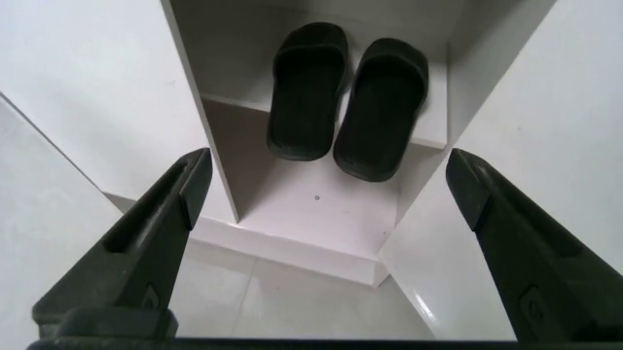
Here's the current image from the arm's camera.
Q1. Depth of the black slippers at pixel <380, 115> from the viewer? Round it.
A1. 37 cm

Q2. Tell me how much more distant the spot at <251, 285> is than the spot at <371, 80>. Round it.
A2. 28 cm

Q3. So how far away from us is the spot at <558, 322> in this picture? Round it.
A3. 7 cm

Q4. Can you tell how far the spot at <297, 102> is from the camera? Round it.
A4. 38 cm

